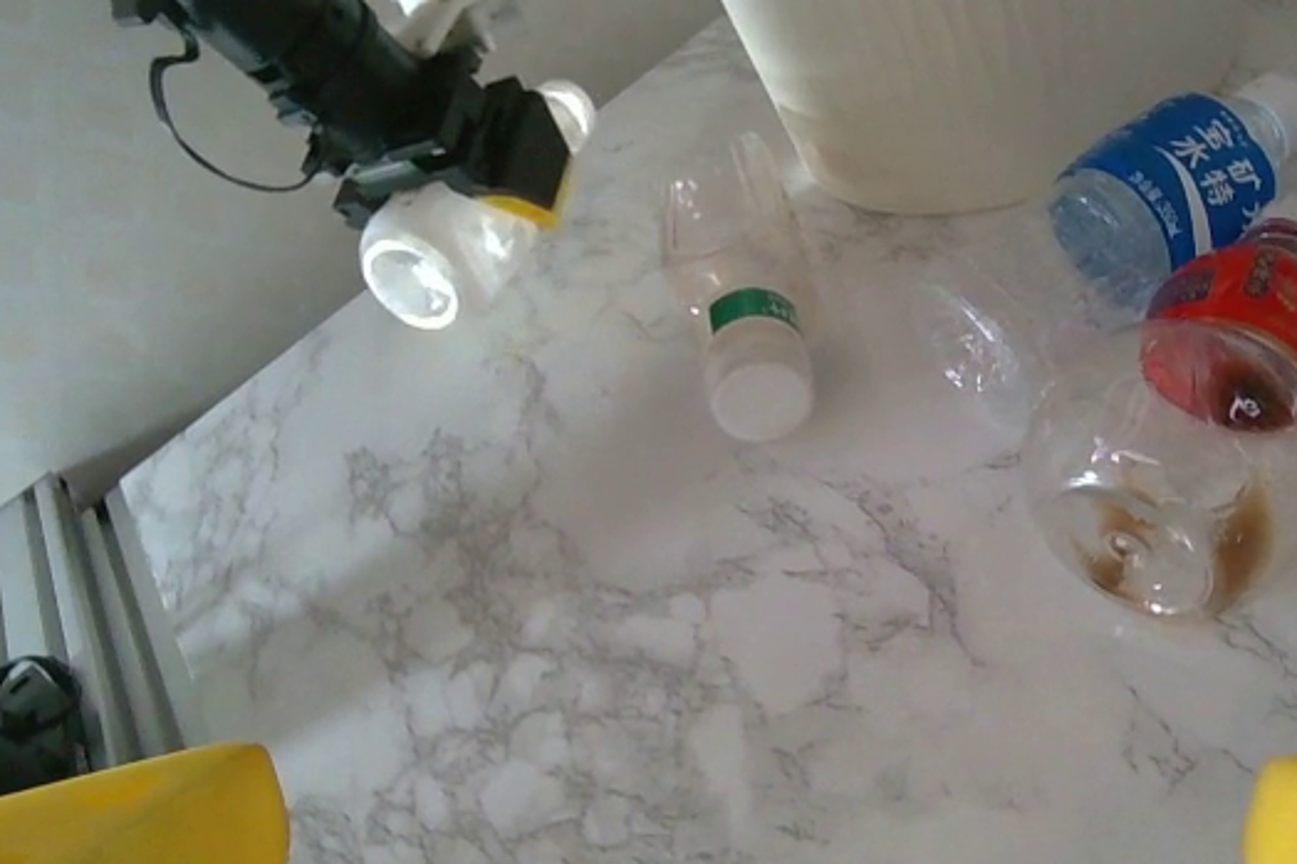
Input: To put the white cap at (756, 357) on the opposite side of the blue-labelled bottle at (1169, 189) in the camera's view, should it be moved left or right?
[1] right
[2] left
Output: 1
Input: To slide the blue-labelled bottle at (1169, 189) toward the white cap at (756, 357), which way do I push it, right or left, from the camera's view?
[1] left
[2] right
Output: 1
